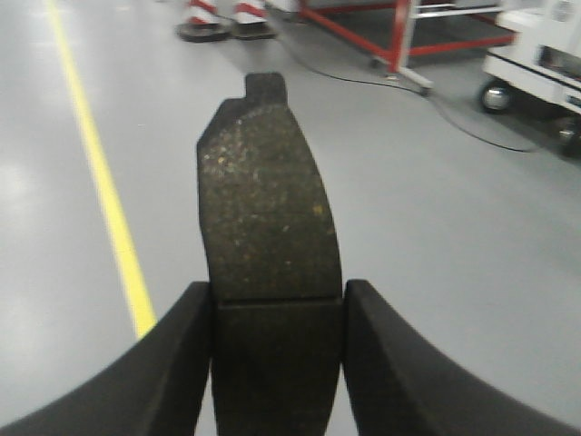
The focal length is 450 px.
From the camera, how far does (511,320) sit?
54.28 inches

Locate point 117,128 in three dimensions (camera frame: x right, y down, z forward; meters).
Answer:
(-0.822, -0.357, 2.288)

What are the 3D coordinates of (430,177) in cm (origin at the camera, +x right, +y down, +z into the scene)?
(68.8, -9.6, 204.1)

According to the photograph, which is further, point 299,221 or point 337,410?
point 337,410

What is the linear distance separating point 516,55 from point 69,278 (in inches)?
92.38

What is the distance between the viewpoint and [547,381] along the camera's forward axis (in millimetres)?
1208

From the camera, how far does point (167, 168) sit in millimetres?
2006

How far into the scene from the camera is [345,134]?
235.0cm

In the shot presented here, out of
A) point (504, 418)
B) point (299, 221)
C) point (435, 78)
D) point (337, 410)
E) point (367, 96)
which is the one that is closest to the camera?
point (504, 418)

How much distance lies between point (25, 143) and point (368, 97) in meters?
1.88

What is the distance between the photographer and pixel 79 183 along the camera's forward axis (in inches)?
74.07

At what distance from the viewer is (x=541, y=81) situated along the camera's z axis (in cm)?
225.6

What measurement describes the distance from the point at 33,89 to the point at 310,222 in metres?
2.96

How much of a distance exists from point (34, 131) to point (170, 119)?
0.65 metres

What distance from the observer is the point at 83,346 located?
124.3cm

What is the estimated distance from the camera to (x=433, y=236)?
1.70 meters

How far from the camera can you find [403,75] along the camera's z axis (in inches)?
115.99

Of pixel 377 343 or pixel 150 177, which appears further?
pixel 150 177

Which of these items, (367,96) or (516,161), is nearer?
(516,161)

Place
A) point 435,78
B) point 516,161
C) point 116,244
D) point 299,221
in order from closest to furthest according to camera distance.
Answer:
point 299,221 < point 116,244 < point 516,161 < point 435,78

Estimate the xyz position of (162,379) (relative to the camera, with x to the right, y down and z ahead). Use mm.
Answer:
(-20, 31, 78)

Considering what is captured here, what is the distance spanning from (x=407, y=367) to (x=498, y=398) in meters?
0.02

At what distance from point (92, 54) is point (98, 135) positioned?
123.3cm
